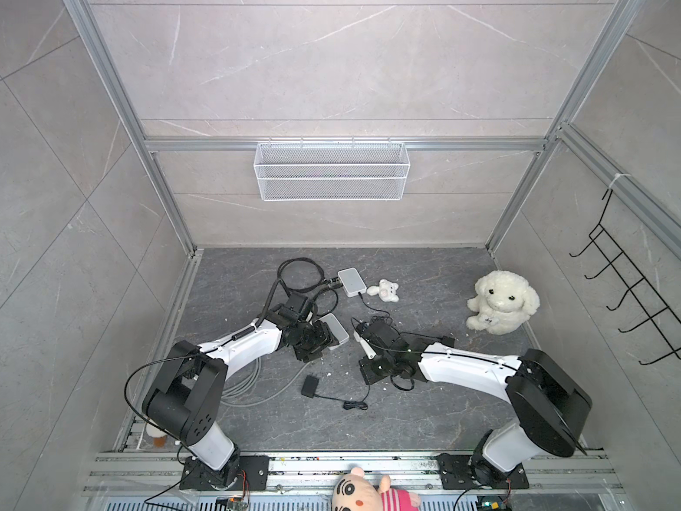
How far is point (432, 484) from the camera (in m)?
0.735
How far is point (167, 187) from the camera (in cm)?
105.4
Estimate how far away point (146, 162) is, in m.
0.961
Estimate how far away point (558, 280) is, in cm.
94.2
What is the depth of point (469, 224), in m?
1.197
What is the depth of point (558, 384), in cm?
46.6
